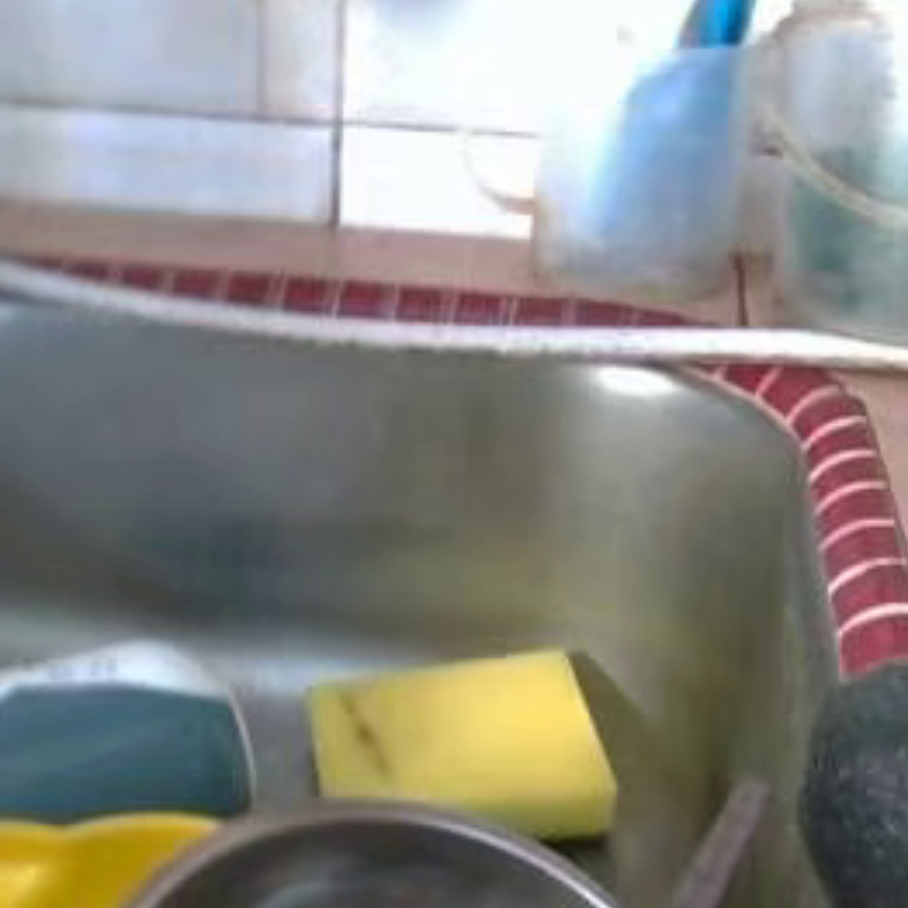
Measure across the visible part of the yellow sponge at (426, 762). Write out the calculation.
Physical span ≈ 9.1 cm
Opposite edges: (319, 776), (605, 740)
Span in the image = √((605 - 319)² + (776 - 740)²) = 288 px
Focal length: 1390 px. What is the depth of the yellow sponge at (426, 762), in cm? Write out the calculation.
Distance from the camera = focal length · physical span / span in the image = 1390 · 9.1 / 288 = 43.9 cm
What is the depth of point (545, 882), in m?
0.34
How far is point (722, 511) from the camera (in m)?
0.41
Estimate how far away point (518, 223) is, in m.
0.50
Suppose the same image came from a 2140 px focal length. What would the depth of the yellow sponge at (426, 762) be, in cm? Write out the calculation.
Distance from the camera = focal length · physical span / span in the image = 2140 · 9.1 / 288 = 67.6 cm
